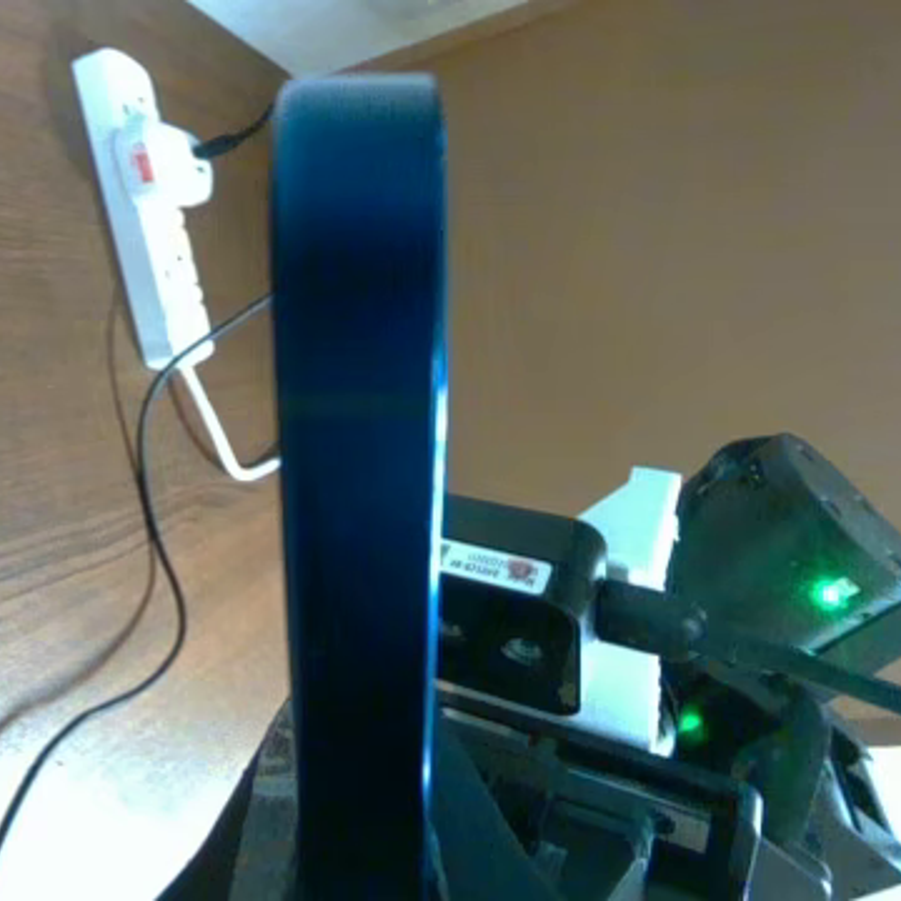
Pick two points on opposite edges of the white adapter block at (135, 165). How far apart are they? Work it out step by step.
True size ≈ 19.7 cm
Edge pixels: (107, 48), (180, 350)
Apparent size = √((180 - 107)² + (350 - 48)²) = 311 px
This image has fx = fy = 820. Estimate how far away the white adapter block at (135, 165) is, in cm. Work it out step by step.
Depth = focal length · true size / apparent size = 820 · 19.7 / 311 = 51.9 cm
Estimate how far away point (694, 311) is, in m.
0.859
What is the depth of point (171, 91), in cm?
64.0
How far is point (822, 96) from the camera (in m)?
0.796
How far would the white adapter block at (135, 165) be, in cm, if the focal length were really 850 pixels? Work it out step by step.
Depth = focal length · true size / apparent size = 850 · 19.7 / 311 = 53.8 cm
